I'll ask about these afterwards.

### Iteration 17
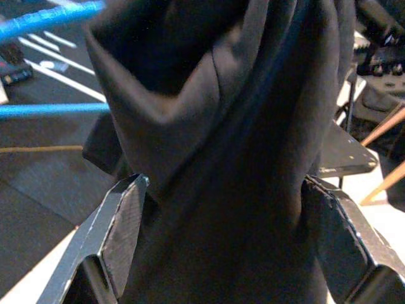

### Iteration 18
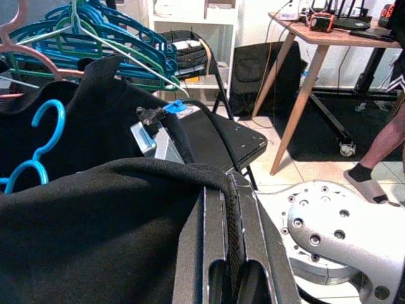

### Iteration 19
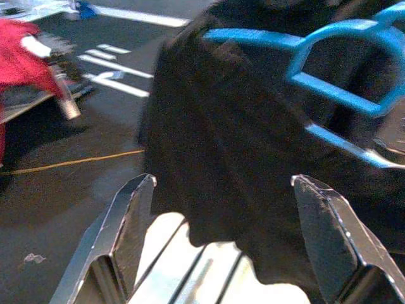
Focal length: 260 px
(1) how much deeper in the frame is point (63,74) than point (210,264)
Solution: Approximately 8.4 in
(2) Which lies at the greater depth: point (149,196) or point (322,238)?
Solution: Point (149,196)
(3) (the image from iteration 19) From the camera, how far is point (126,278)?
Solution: Approximately 2.9 in
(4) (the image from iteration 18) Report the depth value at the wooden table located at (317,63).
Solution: Approximately 49.6 in
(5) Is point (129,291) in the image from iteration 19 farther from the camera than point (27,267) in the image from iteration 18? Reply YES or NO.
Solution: NO
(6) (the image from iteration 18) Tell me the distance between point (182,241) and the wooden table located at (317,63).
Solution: Approximately 55.0 in
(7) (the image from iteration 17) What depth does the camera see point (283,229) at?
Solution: Approximately 4.0 in
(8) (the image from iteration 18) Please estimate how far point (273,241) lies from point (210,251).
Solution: Approximately 0.7 in
